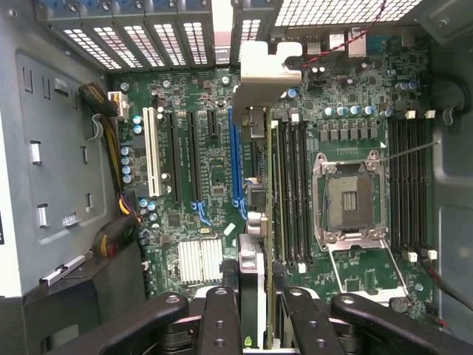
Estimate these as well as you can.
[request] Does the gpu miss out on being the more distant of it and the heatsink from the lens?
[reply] yes
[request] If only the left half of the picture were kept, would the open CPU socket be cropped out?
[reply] yes
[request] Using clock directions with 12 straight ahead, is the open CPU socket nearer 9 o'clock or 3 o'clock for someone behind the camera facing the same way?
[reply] 3 o'clock
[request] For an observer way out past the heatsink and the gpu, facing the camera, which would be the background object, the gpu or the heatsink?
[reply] the gpu
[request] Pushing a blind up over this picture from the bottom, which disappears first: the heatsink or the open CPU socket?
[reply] the heatsink
